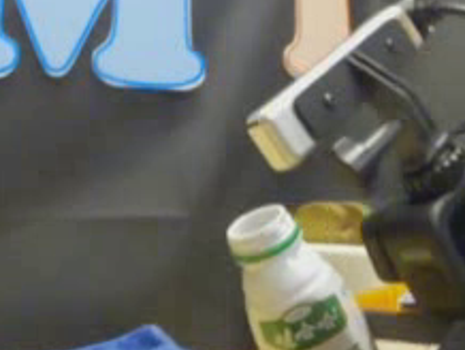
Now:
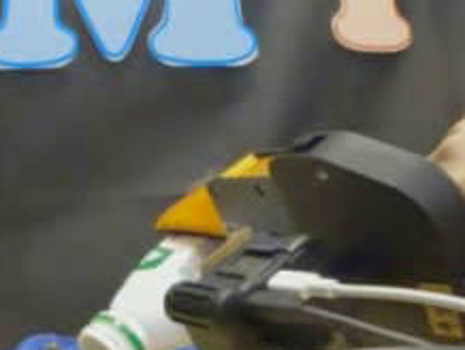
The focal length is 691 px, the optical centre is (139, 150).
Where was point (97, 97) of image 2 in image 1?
[33, 112]
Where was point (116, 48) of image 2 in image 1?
[58, 63]
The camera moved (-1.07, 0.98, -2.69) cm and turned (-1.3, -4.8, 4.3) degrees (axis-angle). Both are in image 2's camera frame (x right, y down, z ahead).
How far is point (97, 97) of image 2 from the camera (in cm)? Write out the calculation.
Same point in image 1: (33, 112)
Lens distortion: too large to triangulate
Estimated depth ~ 82.6 cm
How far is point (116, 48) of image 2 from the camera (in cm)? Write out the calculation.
Same point in image 1: (58, 63)
Lens distortion: too large to triangulate
Estimated depth ~ 83.3 cm
